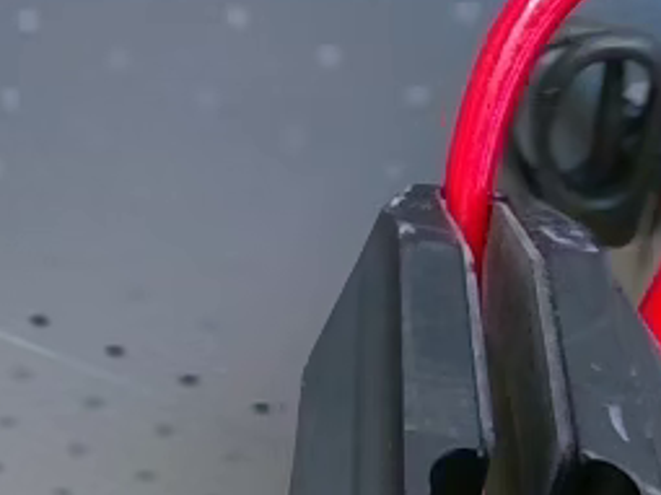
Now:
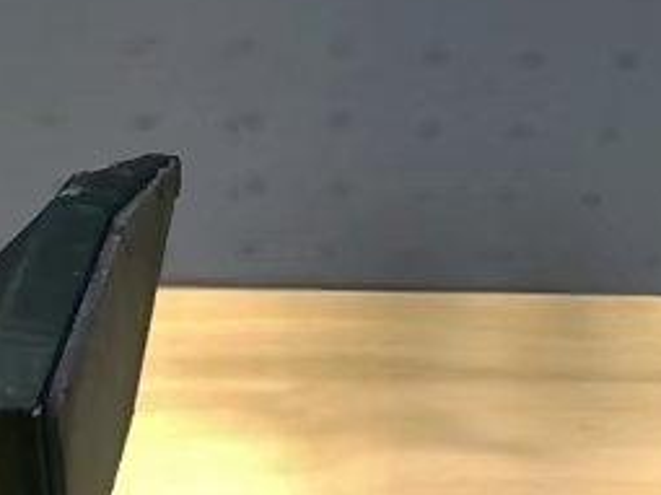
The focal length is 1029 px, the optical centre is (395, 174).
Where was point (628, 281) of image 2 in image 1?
out of view
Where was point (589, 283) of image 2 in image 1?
out of view
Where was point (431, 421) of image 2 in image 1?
out of view
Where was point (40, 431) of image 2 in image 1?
on the gripper
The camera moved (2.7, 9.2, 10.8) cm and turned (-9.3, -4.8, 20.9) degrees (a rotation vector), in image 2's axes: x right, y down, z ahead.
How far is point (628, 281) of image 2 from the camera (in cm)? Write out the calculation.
In image 1: out of view, so can't triangulate
Depth by eye ≈ 30.2 cm
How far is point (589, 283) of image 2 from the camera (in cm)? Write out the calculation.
In image 1: out of view, so can't triangulate
Depth by eye ≈ 30.2 cm
